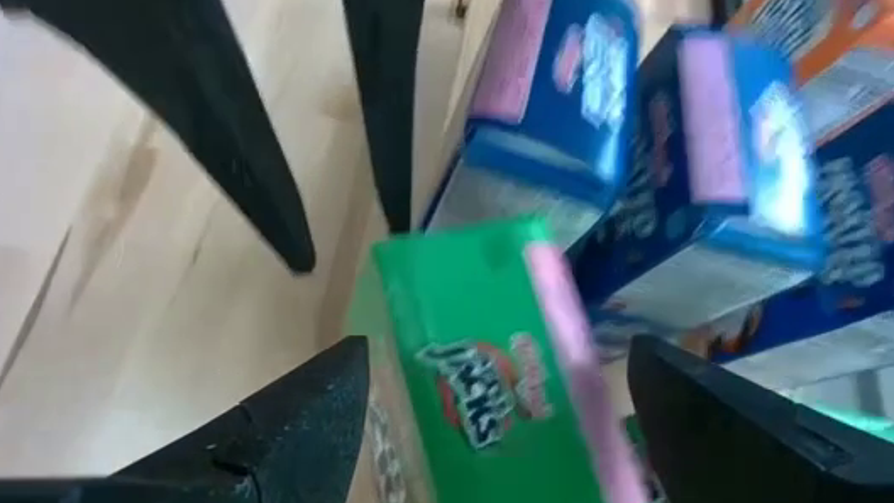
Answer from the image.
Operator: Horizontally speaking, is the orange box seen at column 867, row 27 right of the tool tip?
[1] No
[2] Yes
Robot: 2
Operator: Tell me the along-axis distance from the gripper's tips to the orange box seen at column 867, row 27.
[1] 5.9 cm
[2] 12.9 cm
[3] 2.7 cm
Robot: 2
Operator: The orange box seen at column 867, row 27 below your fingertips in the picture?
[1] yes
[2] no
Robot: 2
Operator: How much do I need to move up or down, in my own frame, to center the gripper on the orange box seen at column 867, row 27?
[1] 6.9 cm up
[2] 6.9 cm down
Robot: 1
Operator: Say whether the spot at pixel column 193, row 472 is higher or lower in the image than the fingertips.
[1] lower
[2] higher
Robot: 1
